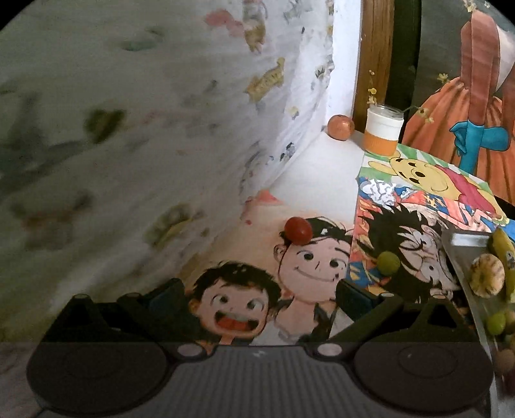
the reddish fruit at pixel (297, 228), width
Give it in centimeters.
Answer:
I'd estimate 3.0 cm.
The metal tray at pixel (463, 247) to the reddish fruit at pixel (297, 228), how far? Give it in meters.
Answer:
That's roughly 0.259 m.
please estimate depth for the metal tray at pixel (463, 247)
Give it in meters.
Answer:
It's about 0.251 m away.
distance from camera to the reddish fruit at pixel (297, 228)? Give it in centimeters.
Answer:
Looks like 24.7 cm.
